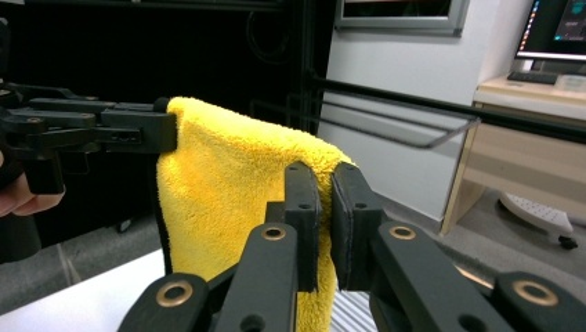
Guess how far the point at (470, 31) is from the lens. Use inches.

43.8

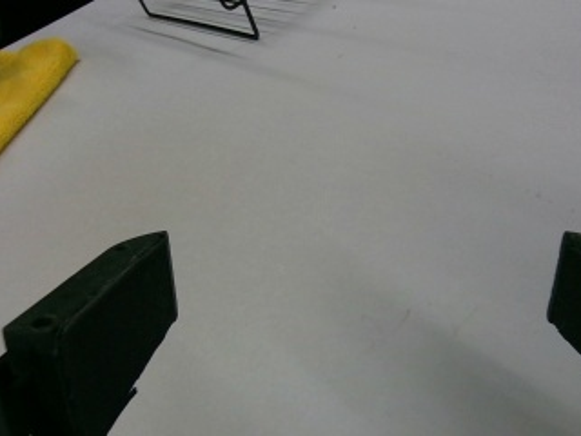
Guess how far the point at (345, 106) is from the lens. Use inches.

9.7

